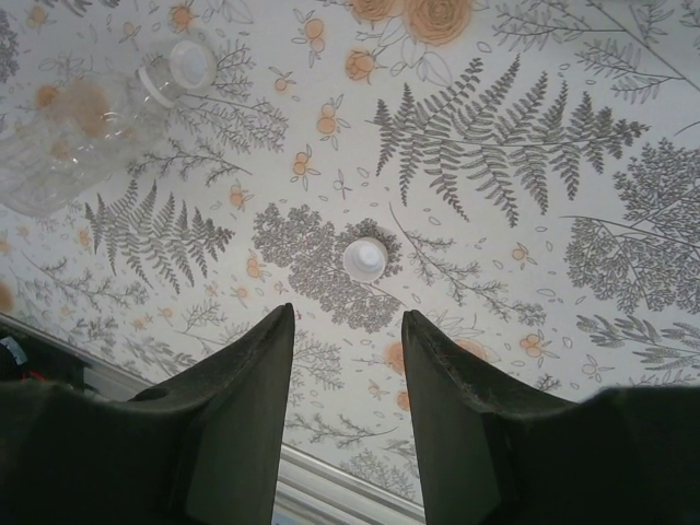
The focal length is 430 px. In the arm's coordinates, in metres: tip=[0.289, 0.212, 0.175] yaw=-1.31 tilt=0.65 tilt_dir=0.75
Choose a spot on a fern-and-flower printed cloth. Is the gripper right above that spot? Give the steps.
Fern-and-flower printed cloth: pixel (509, 141)
Spot straight below the gripper: (430, 222)
Error right in the picture ~ 0.046 m
Error up in the picture ~ 0.055 m
Picture right, in the arm's axes = (cos(yaw), sin(yaw)) = (cos(-1.31), sin(-1.31)) = (0.258, -0.966)
Picture up, in the arm's axes = (-sin(yaw), cos(yaw)) = (0.966, 0.258)
Move = error right * picture right + error up * picture up = 0.046 * (0.258, -0.966) + 0.055 * (0.966, 0.258) = (0.065, -0.030) m
Target = tip + move = (0.289, 0.212) + (0.065, -0.030) = (0.354, 0.182) m
Length of the move = sqrt(0.065**2 + (-0.030)**2) = 0.072 m
Lined up (within 0.02 m)? 0.072 >= 0.02, so no
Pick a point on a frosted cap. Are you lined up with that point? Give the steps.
Frosted cap: pixel (193, 62)
Spot straight below the gripper: (430, 222)
Error right in the picture ~ -0.172 m
Error up in the picture ~ 0.106 m
Picture right, in the arm's axes = (cos(yaw), sin(yaw)) = (cos(-1.31), sin(-1.31)) = (0.258, -0.966)
Picture up, in the arm's axes = (-sin(yaw), cos(yaw)) = (0.966, 0.258)
Move = error right * picture right + error up * picture up = -0.172 * (0.258, -0.966) + 0.106 * (0.966, 0.258) = (0.058, 0.194) m
Target = tip + move = (0.289, 0.212) + (0.058, 0.194) = (0.347, 0.406) m
Length of the move = sqrt(0.058**2 + 0.194**2) = 0.202 m
Lined up (within 0.02 m)? 0.202 >= 0.02, so no
